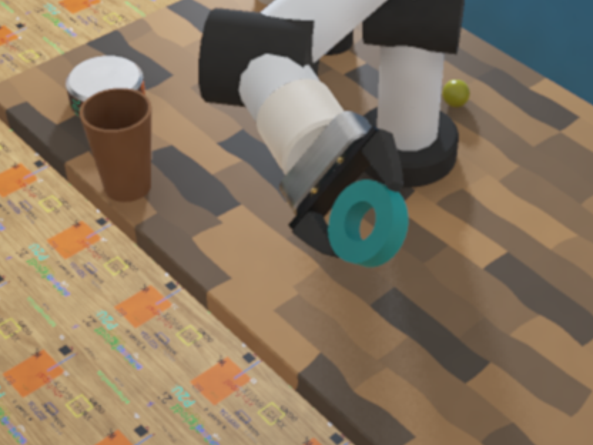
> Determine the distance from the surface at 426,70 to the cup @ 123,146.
30.8 cm.
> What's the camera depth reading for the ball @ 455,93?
128.5 cm.
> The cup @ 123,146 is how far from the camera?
114.0 cm.
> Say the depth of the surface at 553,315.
108.2 cm.
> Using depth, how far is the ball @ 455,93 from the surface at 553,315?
31.6 cm.
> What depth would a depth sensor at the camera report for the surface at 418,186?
120.6 cm.
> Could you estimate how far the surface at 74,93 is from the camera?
128.1 cm.
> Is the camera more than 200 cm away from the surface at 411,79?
No.
